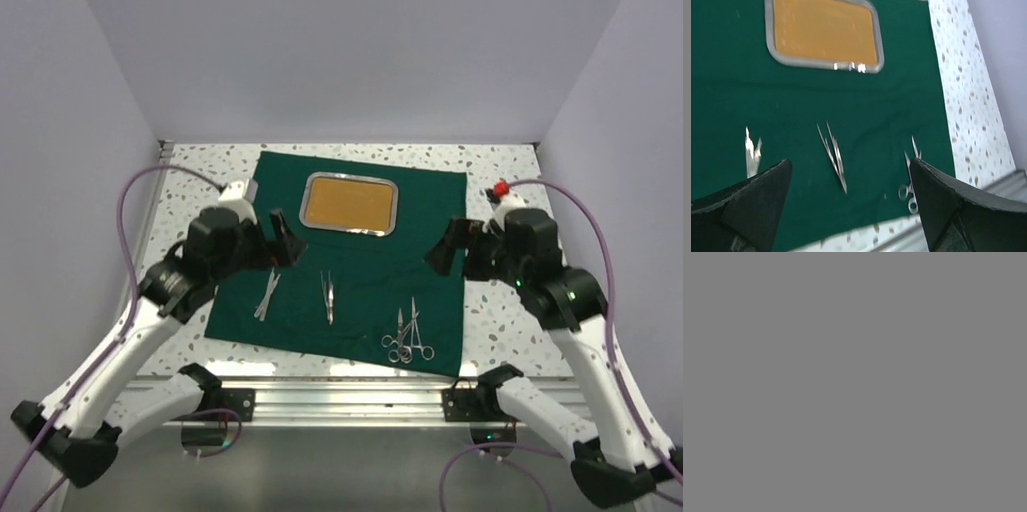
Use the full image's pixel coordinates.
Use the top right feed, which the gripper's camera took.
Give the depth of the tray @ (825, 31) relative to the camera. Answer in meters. Maybe 0.446 meters.
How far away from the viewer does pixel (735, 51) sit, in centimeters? Around 36.0 centimeters.
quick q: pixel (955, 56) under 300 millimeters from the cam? no
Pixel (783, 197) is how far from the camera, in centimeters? That's 13.1 centimeters.
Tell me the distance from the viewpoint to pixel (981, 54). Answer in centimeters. 71.4 centimeters, roughly.
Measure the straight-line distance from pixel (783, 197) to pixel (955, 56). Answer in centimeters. They're about 67.1 centimeters apart.
